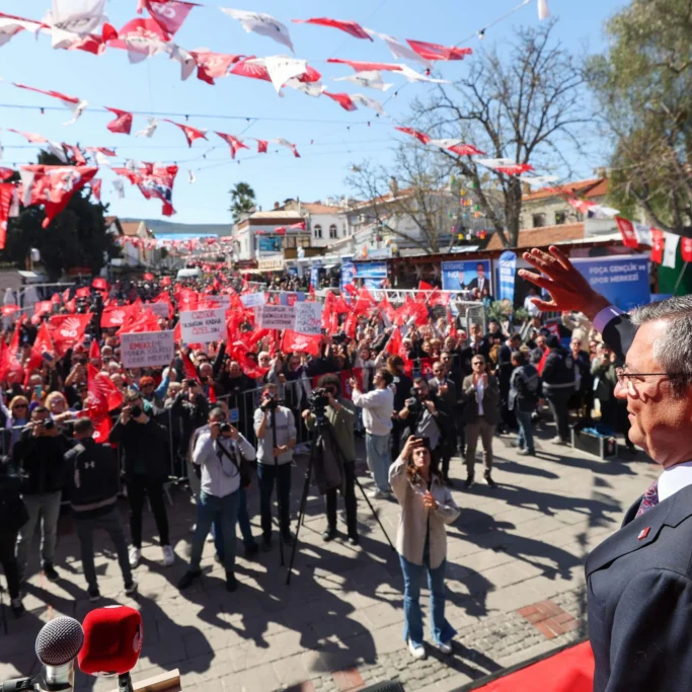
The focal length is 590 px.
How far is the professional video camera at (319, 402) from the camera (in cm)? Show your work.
Opposite edges: (319, 389), (320, 418)
Real size ≈ 31.0 cm
Apparent size = √((320 - 319)² + (418 - 389)²) = 29 px
Distance = focal length · real size / apparent size = 590 · 31.0 / 29 = 630.7 cm
